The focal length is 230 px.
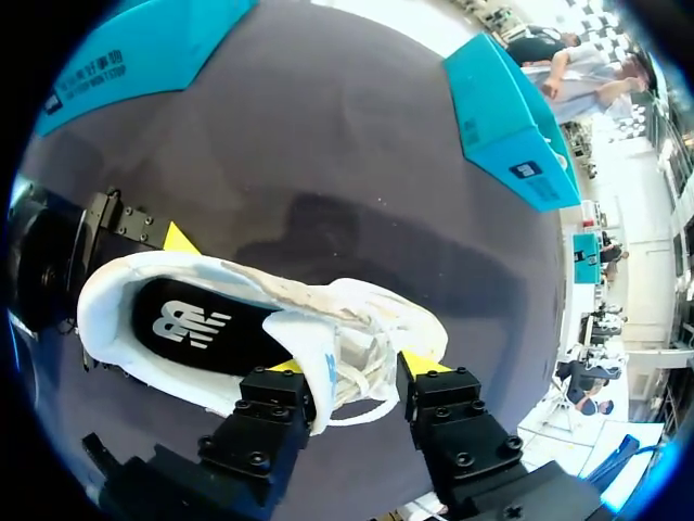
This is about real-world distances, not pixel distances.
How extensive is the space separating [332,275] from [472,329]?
23.2 centimetres

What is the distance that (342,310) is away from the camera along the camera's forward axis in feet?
0.376

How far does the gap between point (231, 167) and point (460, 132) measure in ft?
1.165

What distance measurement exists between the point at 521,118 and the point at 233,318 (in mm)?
403

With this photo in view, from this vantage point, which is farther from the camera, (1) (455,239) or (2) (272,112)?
(1) (455,239)

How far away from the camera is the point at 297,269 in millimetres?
200

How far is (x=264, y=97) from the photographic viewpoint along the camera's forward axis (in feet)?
0.598

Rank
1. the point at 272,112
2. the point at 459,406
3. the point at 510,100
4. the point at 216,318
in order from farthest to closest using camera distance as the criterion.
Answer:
1. the point at 510,100
2. the point at 272,112
3. the point at 216,318
4. the point at 459,406

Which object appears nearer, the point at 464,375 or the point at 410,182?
the point at 464,375

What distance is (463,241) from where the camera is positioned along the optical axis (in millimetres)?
302

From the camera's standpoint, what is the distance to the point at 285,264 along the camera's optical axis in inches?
7.68

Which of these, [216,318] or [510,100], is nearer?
[216,318]

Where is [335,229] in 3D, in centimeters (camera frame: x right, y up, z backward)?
(-2.5, 3.6, -21.8)

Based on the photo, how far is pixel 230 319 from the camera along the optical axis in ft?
0.466

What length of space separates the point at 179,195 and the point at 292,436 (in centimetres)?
20.6

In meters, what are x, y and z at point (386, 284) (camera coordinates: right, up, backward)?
(0.026, -0.019, -0.241)

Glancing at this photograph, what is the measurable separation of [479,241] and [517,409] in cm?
50.8

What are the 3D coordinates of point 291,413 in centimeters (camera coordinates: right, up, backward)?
(-2.5, -5.2, -6.7)

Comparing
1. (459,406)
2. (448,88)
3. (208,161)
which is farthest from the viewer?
(448,88)

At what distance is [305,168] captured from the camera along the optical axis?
0.672 feet

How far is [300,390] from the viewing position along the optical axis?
0.247 feet

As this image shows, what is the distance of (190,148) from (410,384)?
0.256m

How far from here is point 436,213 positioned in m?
0.279
